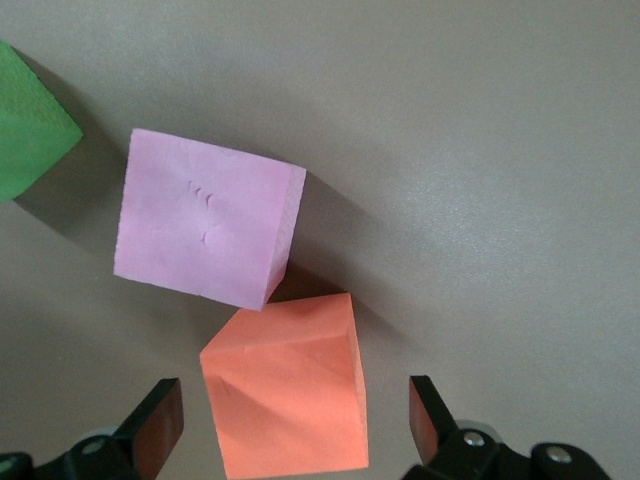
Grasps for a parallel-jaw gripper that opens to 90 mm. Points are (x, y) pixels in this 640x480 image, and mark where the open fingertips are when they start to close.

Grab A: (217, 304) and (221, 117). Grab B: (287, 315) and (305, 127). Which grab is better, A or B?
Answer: A

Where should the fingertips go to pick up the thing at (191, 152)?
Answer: [[217, 305], [235, 120]]

